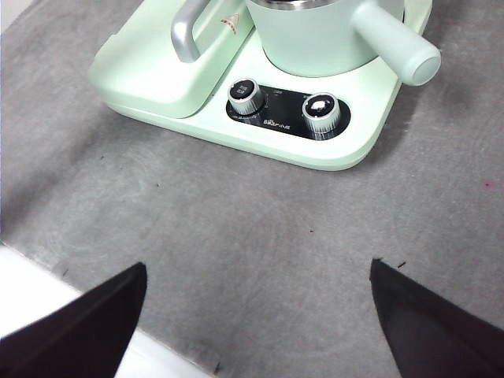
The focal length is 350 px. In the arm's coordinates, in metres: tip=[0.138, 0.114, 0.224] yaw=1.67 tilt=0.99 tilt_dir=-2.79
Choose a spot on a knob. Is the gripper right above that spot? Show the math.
Knob: at (246, 94)
Where the gripper would land: (347, 356)
Offset right in the image ≈ -0.060 m
Offset up in the image ≈ 0.230 m
Image right, in the arm's axes = (cos(yaw), sin(yaw)) = (cos(1.67), sin(1.67)) = (-0.099, 0.995)
Image up, in the arm's axes = (-sin(yaw), cos(yaw)) = (-0.995, -0.099)
Move = offset right * image right + offset up * image up = -0.060 * (-0.099, 0.995) + 0.230 * (-0.995, -0.099) = (-0.223, -0.082) m
Goal = tip + move = (0.138, 0.114) + (-0.223, -0.082) = (-0.085, 0.032) m
Length of the move = sqrt((-0.223)^2 + (-0.082)^2) = 0.238 m
Lined up (within 0.02 m)? 0.238 >= 0.02, so no
